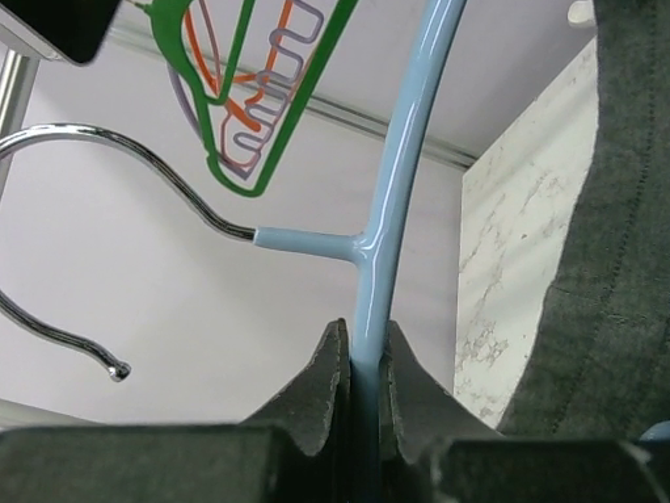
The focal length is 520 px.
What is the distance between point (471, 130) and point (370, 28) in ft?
0.859

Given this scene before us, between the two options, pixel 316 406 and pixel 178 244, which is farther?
pixel 178 244

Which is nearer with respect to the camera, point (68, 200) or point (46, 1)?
point (46, 1)

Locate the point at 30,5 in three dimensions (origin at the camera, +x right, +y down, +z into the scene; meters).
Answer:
(-0.077, -0.062, 0.138)

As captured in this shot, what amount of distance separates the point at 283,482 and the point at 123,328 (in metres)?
0.683

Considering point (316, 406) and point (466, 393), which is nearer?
point (316, 406)

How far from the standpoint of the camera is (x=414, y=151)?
102mm

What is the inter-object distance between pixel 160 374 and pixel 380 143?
0.527 metres

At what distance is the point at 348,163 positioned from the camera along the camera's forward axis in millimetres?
879

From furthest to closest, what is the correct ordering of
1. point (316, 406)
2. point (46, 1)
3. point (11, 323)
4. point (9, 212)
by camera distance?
point (9, 212), point (11, 323), point (46, 1), point (316, 406)

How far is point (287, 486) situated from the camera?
3.9 centimetres

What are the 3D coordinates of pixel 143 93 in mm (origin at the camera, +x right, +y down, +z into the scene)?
(-290, -239, 811)

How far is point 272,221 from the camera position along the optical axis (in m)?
0.796

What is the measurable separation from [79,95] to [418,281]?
58.0 cm

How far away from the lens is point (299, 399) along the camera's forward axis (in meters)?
0.089

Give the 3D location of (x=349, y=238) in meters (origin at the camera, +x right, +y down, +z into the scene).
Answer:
(0.003, -0.003, 0.107)

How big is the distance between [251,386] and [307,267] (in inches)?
7.68

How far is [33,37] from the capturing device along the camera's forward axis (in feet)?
0.470

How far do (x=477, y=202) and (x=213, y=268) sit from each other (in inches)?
17.30

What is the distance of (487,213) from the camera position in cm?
80.8

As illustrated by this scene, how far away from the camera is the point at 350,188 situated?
2.829 ft

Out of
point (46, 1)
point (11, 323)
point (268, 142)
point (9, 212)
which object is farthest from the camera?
point (9, 212)

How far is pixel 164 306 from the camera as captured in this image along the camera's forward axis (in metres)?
0.690
